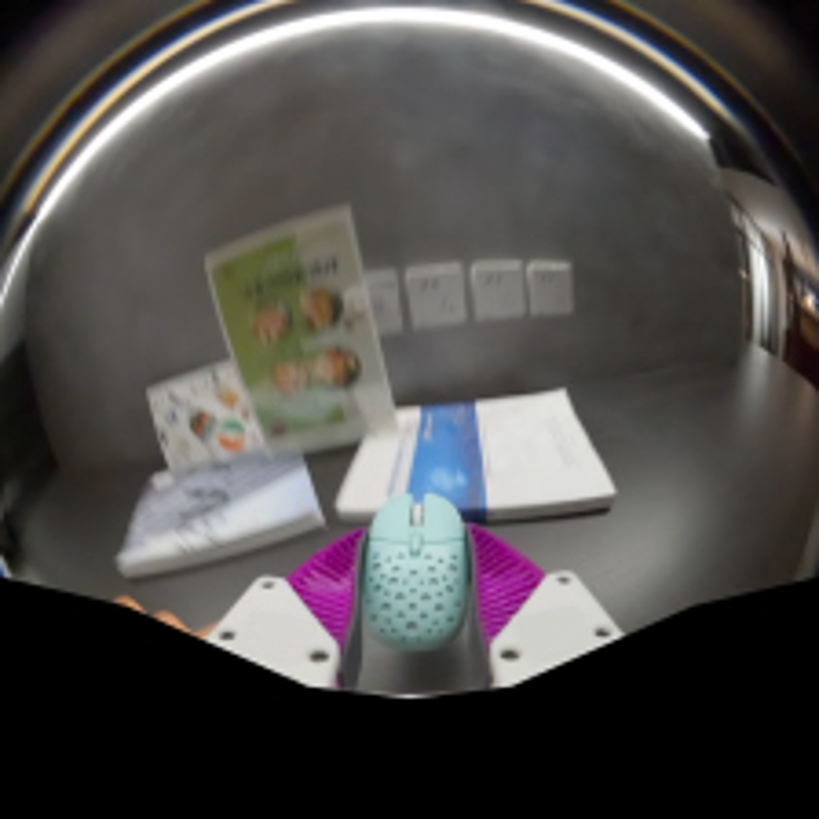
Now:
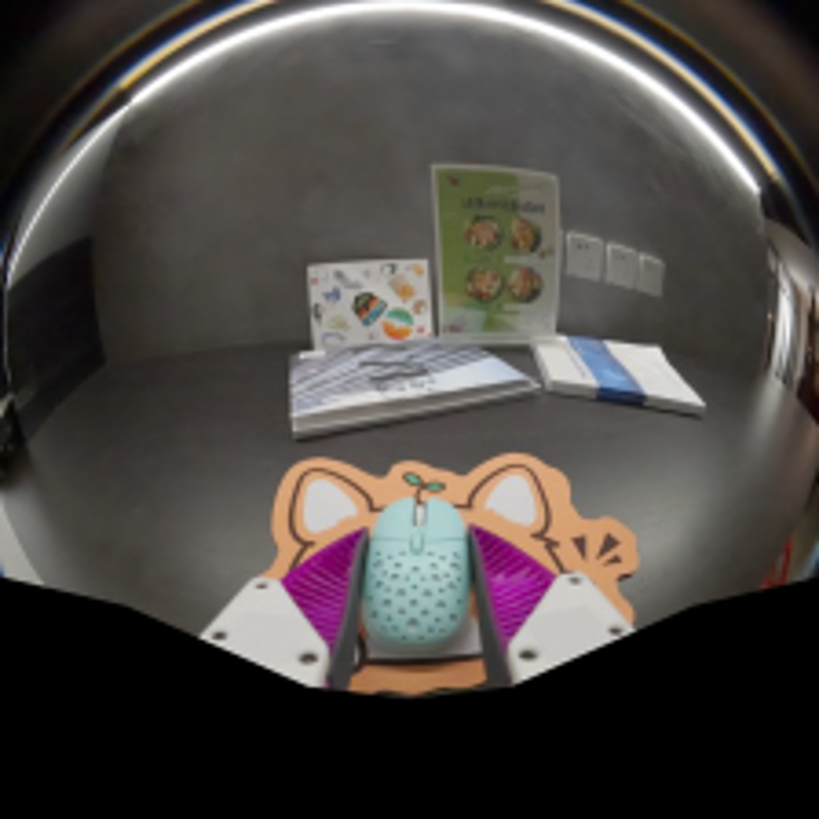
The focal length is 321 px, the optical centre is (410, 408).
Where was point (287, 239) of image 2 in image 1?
[136, 362]
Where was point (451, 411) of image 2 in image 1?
[225, 558]
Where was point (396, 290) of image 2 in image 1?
[223, 399]
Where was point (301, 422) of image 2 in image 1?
[126, 566]
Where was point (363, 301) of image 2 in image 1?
[195, 419]
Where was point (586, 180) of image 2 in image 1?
[425, 190]
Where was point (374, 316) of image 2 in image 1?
[208, 432]
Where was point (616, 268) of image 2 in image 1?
[489, 297]
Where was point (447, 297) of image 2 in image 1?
[258, 405]
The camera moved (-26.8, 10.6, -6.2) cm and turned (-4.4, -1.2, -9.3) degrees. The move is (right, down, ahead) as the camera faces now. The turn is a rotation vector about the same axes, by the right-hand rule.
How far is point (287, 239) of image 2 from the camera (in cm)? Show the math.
In image 1: (136, 362)
Lens distortion: too large to triangulate
Depth by eye ≈ 49.9 cm
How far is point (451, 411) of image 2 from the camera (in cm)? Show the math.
In image 1: (225, 558)
Lens distortion: too large to triangulate
Depth by eye ≈ 35.9 cm
